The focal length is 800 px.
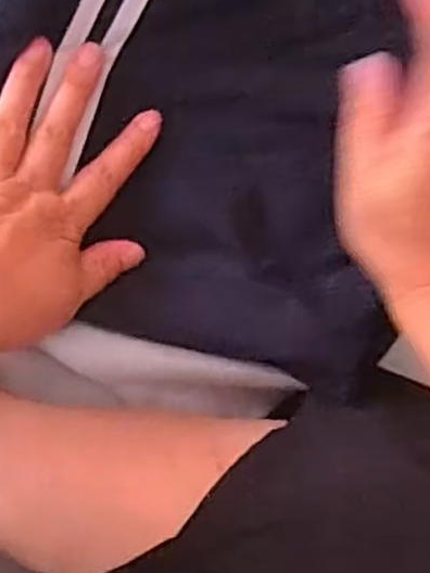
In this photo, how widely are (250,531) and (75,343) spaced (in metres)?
0.13

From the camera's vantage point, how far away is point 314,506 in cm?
38.1

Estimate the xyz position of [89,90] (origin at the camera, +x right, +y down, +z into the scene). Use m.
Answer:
(-0.064, -0.101, 0.406)

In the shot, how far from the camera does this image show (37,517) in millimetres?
386

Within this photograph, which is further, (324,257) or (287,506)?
(324,257)

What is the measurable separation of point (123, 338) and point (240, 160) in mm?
115

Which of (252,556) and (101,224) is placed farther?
(101,224)

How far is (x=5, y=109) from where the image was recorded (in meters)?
0.39

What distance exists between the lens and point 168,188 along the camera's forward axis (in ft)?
1.42

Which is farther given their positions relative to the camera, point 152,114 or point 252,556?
point 152,114

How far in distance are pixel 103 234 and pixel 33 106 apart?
0.08 meters

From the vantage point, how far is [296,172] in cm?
42.5

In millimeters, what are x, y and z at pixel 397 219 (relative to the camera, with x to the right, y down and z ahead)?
(83, -31, 375)

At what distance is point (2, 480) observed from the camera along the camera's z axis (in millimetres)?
378

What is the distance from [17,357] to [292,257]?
156 mm

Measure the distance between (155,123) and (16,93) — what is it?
2.92 inches

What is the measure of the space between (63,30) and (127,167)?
0.08 metres

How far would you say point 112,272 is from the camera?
42.1 cm

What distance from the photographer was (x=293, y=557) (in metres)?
0.37

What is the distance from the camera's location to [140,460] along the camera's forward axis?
0.39 metres

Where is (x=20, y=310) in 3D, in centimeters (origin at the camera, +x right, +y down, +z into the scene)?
(-8.9, 1.1, 36.1)
